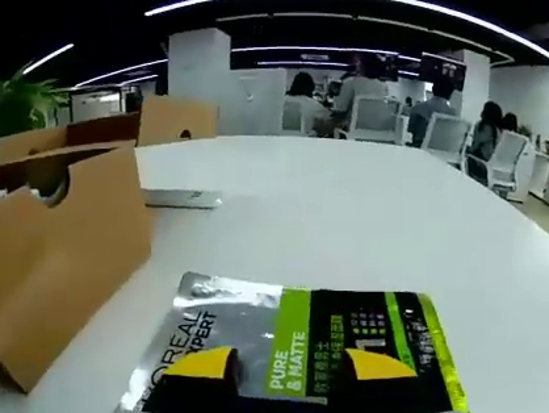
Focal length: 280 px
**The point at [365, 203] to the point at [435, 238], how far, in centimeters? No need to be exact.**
About 11 centimeters

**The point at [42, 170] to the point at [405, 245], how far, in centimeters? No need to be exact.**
About 37 centimeters

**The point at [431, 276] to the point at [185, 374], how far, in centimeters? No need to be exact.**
About 19 centimeters

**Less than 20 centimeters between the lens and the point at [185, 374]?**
Yes

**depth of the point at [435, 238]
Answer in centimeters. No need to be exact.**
About 24 centimeters

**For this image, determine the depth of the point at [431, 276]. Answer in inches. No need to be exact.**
About 7 inches

